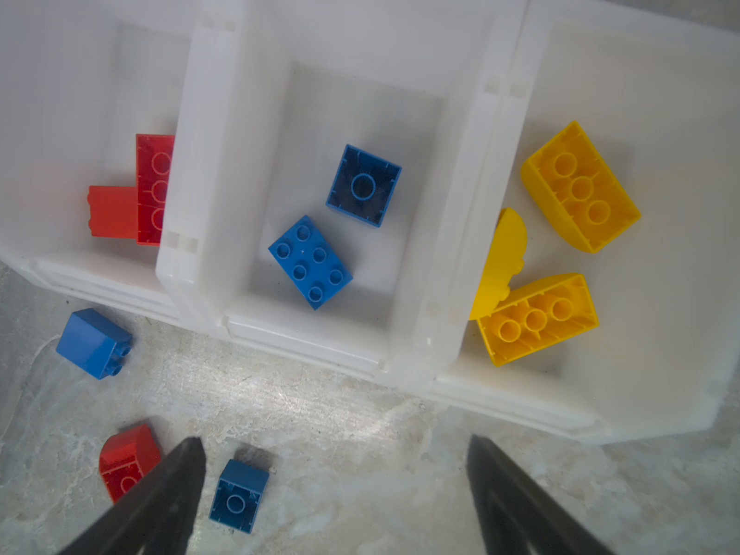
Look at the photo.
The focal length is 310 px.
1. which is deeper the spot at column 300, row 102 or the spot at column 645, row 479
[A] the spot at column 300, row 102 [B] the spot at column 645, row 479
B
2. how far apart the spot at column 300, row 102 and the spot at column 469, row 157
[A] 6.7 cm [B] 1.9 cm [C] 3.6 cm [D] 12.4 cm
D
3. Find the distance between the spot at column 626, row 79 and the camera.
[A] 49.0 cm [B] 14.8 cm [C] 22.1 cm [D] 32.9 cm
B
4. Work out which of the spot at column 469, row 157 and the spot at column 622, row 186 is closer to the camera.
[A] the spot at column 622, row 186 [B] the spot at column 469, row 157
B
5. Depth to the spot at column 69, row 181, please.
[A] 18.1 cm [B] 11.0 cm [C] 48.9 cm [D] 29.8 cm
A
